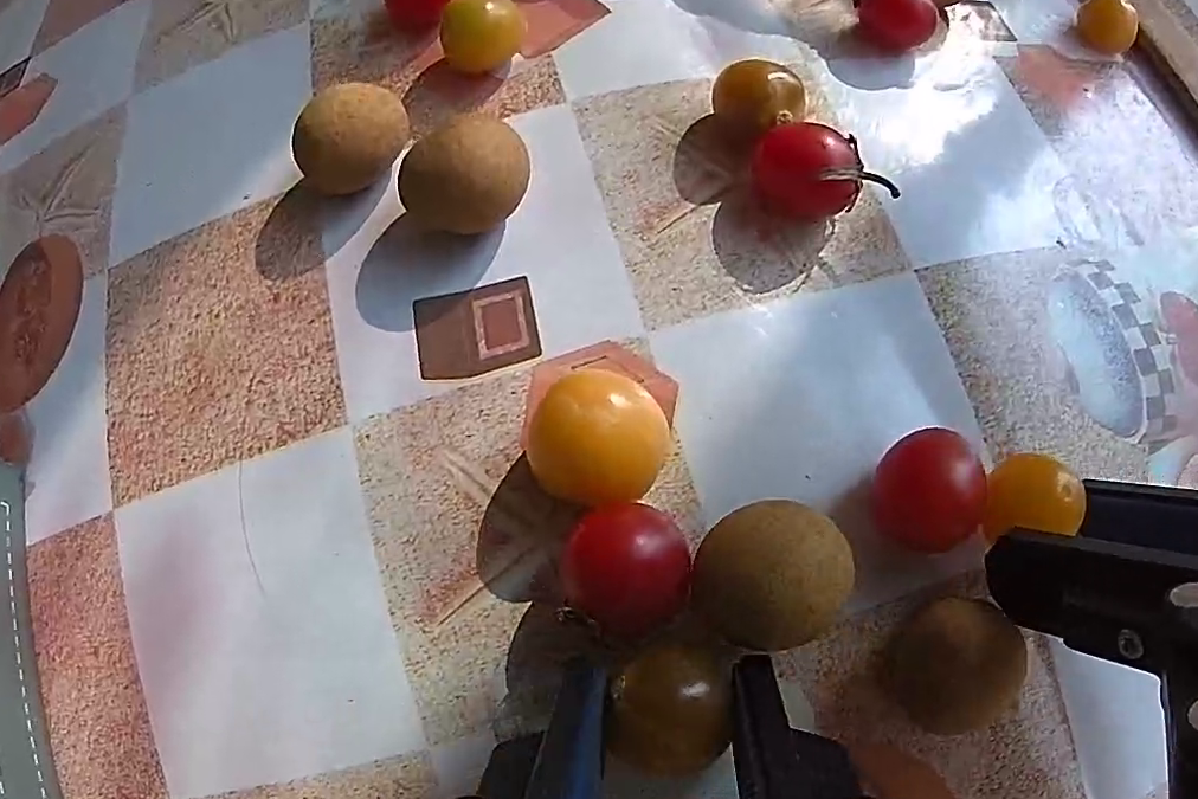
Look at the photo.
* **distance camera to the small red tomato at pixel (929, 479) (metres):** 0.13
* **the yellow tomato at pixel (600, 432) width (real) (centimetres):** 2
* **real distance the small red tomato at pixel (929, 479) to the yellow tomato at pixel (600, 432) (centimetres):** 6
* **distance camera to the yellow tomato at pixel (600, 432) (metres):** 0.12
